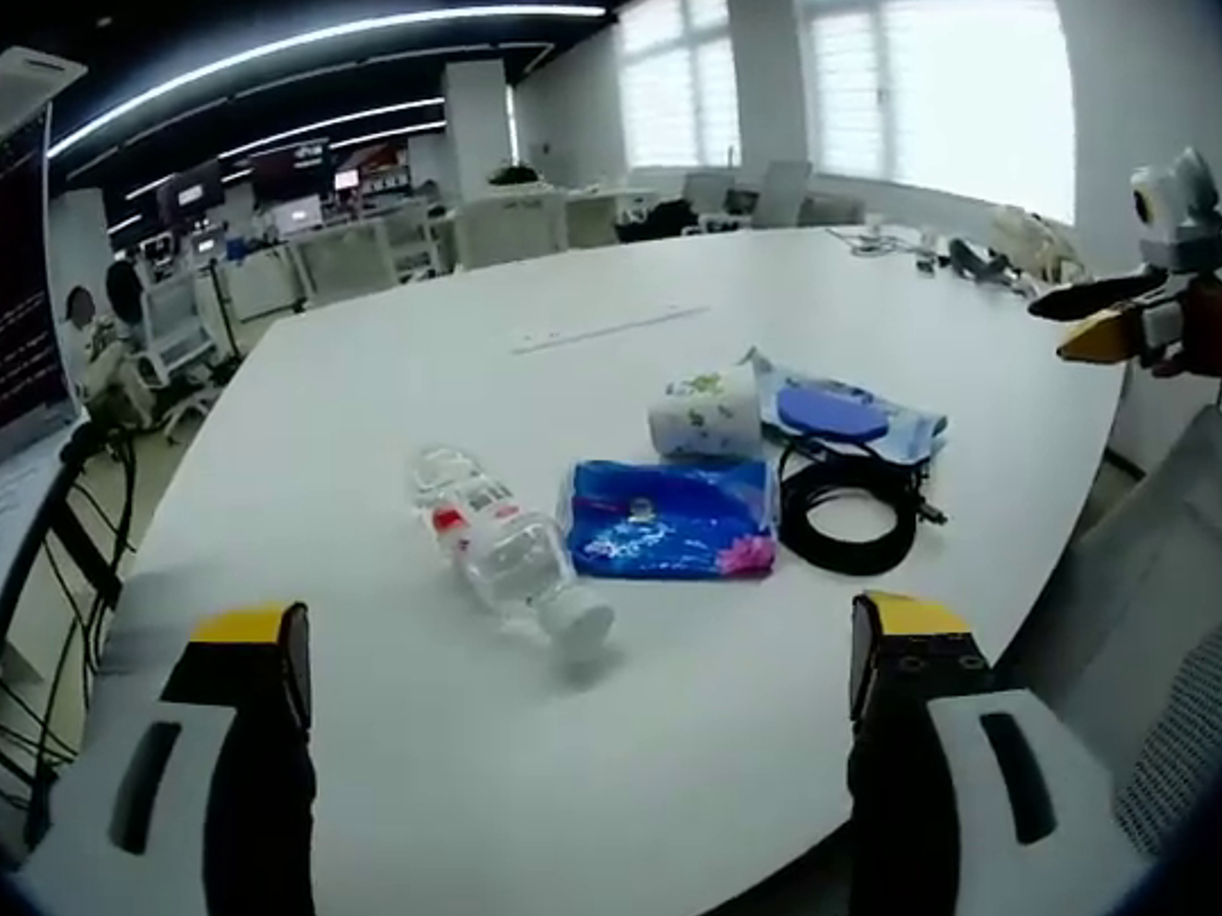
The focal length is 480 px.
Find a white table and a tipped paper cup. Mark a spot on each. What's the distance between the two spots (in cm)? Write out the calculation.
White table: at (699, 751), depth ≈ 16.7 cm
Tipped paper cup: at (708, 413), depth ≈ 33.3 cm
Offset across the image ≈ 15.4 cm
Depth offset = 33.3 − 16.7 = 16.6 cm
Total distance = √(offset across the image² + depth offset²) = √(15.4² + 16.6²) = 22.6 cm
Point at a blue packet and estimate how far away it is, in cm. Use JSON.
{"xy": [669, 515], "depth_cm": 29.9}
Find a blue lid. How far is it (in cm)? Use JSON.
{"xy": [846, 411], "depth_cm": 37.6}
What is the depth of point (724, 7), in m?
2.508
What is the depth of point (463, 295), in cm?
91.9
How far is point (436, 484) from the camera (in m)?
0.283
